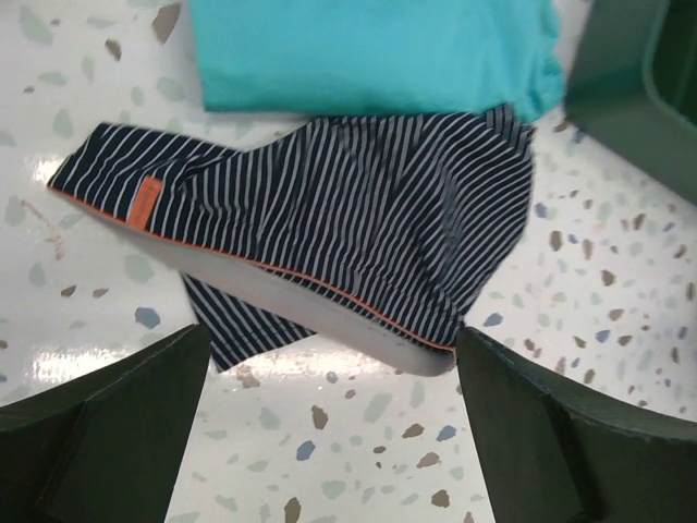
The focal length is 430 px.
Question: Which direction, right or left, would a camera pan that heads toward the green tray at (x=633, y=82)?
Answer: right

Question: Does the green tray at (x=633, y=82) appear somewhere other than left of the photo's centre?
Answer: yes

